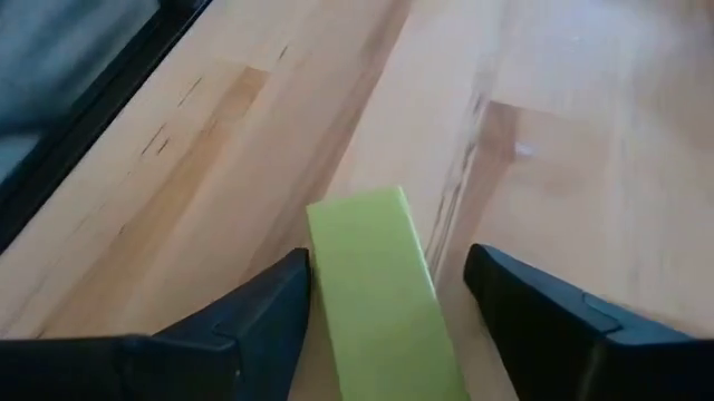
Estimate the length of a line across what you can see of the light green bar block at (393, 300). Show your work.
True size ≈ 2.6 cm
Opposite edges: (325, 317), (433, 291)
Size in the image = √((433 - 325)² + (317 - 291)²) = 111 px
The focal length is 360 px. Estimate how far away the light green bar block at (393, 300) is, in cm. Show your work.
Depth = focal length · true size / size in the image = 360 · 2.6 / 111 = 8.4 cm
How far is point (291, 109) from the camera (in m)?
0.13
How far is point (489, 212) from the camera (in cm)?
10.4
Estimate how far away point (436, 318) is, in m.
0.08
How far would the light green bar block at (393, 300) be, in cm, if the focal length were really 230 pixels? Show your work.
Depth = focal length · true size / size in the image = 230 · 2.6 / 111 = 5.4 cm
